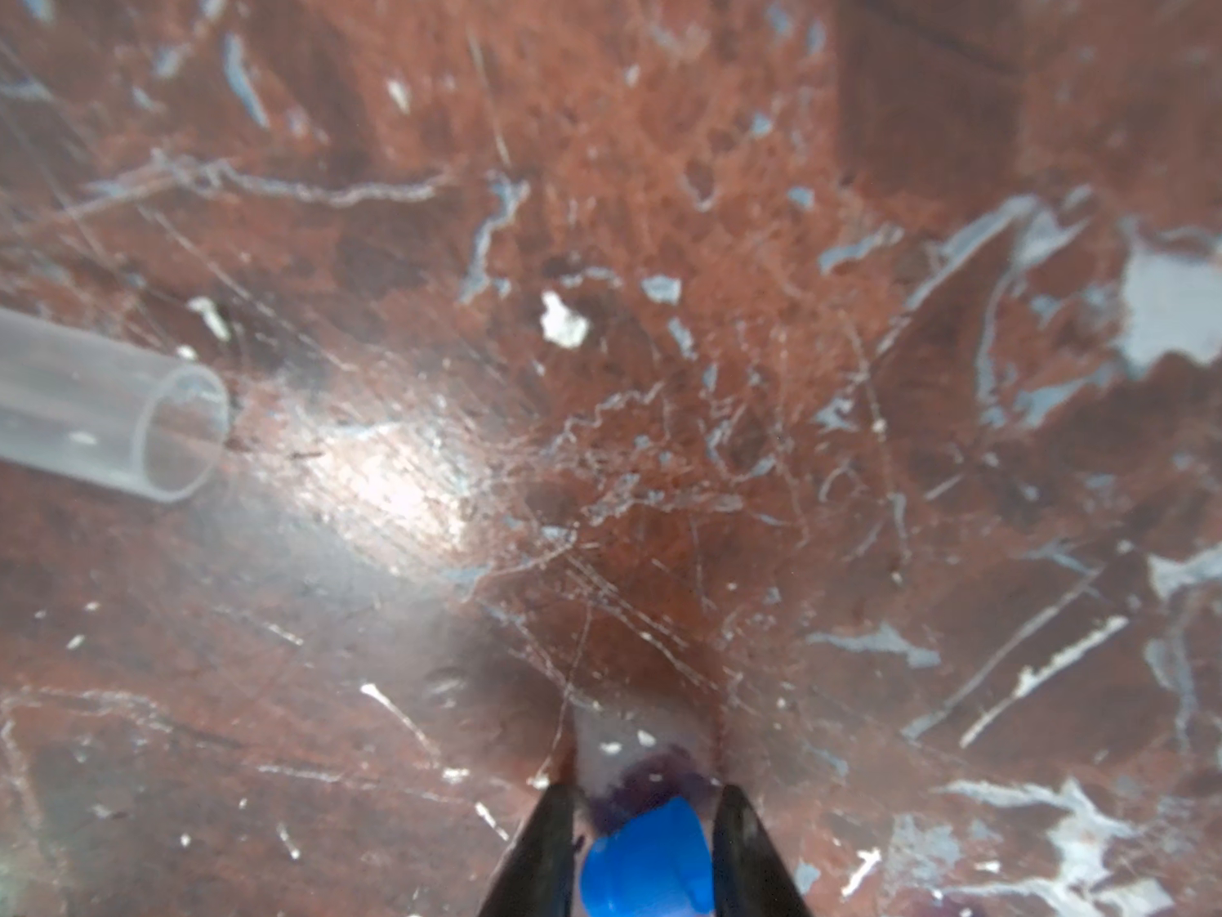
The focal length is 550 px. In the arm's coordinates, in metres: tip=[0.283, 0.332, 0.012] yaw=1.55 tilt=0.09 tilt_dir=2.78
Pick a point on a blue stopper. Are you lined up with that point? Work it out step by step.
Blue stopper: at (648, 866)
Going straight down, the gripper lands at: (641, 809)
Gap right in the picture ≈ 0.001 m
Gap up in the picture ≈ -0.003 m
Picture right, in the arm's axes = (cos(yaw), sin(yaw)) = (cos(1.55), sin(1.55)) = (0.021, 1.000)
Picture up, in the arm's axes = (-sin(yaw), cos(yaw)) = (-1.000, 0.021)
Move = gap right · picture right + gap up · picture up = 0.001 · (0.021, 1.000) + (-0.003) · (-1.000, 0.021) = (0.003, 0.001) m
Target = tip + move = (0.283, 0.332) + (0.003, 0.001) = (0.286, 0.333) m
Distance to move = √(0.003² + 0.001²) = 0.003 m
Lined up (within 0.02 m)? 0.003 < 0.02, so yes
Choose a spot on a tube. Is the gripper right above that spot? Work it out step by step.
Tube: at (22, 390)
Going straight down, the gripper lands at: (641, 809)
Gap right in the picture ≈ -0.076 m
Gap up in the picture ≈ 0.067 m
Picture right, in the arm's axes = (cos(yaw), sin(yaw)) = (cos(1.55), sin(1.55)) = (0.021, 1.000)
Picture up, in the arm's axes = (-sin(yaw), cos(yaw)) = (-1.000, 0.021)
Move = gap right · picture right + gap up · picture up = -0.076 · (0.021, 1.000) + 0.067 · (-1.000, 0.021) = (-0.069, -0.075) m
Target = tip + move = (0.283, 0.332) + (-0.069, -0.075) = (0.214, 0.257) m
Distance to move = √((-0.069)² + (-0.075)²) = 0.102 m
Lined up (within 0.02 m)? 0.102 ≥ 0.02, so no
